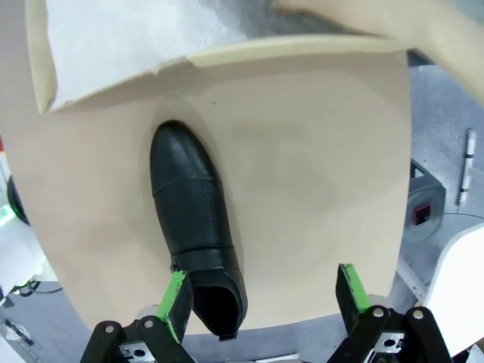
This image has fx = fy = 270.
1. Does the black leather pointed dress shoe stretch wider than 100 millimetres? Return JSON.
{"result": false}
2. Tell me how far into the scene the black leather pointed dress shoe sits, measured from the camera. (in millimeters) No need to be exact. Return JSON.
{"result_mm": 288}
